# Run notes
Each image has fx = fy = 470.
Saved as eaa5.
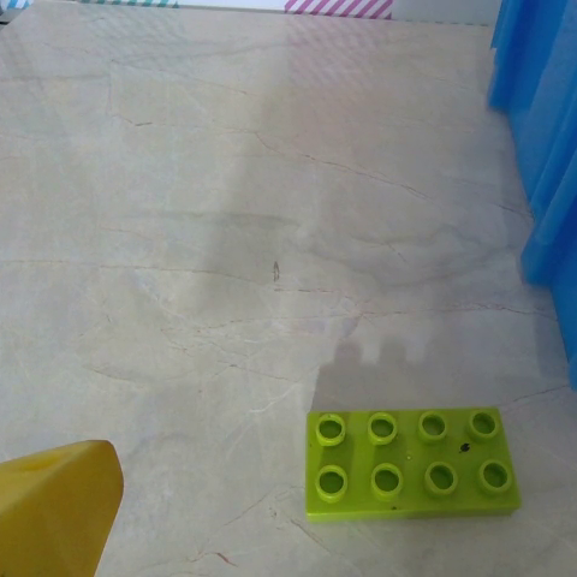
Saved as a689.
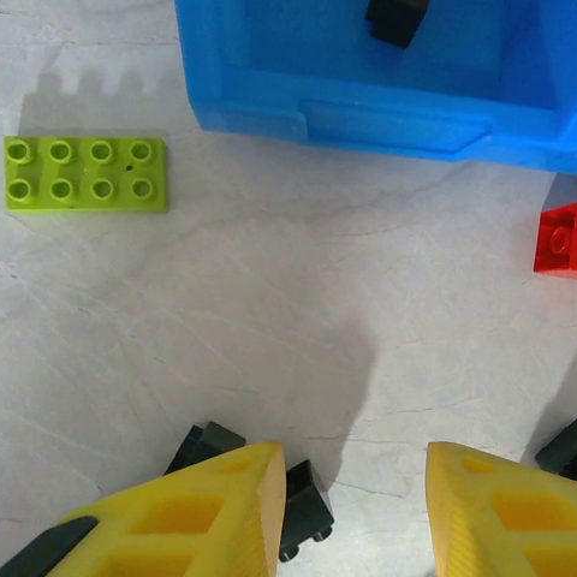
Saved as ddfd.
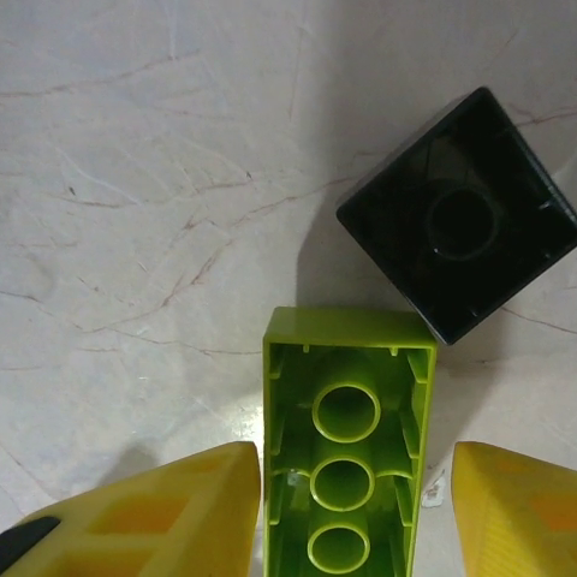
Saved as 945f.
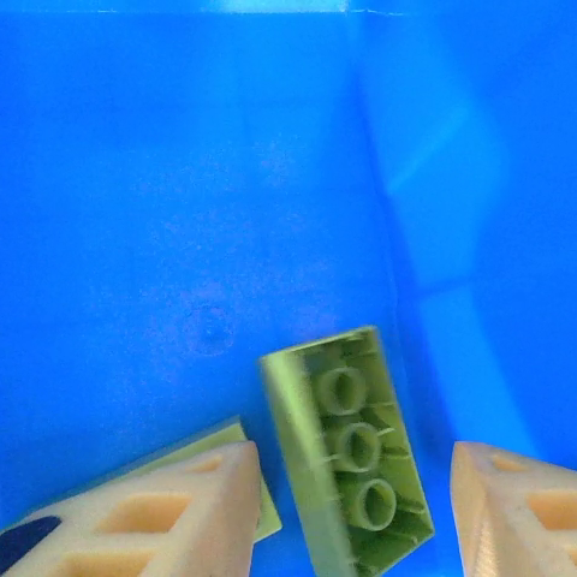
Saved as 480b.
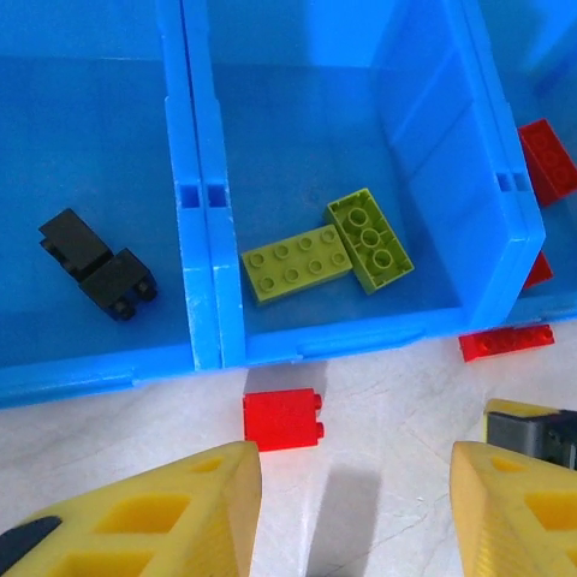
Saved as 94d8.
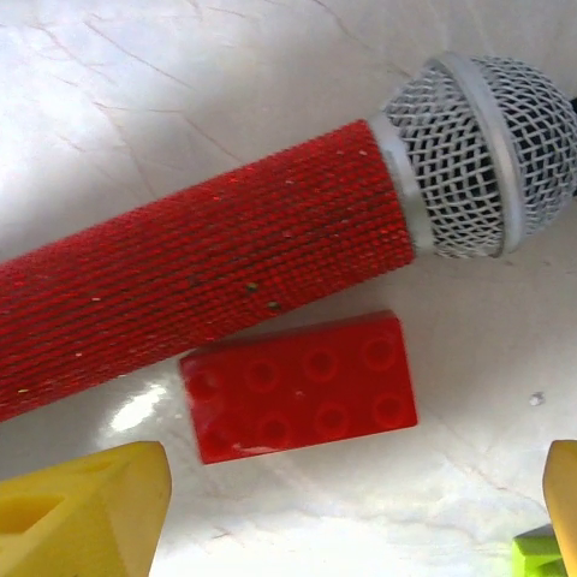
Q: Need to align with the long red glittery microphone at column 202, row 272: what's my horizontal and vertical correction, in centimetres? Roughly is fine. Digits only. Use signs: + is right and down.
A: [-3, -3]
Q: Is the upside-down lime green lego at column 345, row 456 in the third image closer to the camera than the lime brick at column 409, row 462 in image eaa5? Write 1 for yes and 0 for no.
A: 1
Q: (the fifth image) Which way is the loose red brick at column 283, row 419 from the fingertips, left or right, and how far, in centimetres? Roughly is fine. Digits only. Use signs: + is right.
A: -4
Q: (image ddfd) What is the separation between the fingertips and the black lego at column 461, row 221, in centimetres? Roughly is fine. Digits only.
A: 5
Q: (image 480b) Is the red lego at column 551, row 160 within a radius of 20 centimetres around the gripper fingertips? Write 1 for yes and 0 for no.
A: 0
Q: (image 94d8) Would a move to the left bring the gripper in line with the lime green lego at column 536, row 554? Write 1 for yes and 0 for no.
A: 0
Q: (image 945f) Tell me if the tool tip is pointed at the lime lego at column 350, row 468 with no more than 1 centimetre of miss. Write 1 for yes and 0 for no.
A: 0
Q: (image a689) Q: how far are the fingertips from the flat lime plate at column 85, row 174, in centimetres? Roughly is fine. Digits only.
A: 18
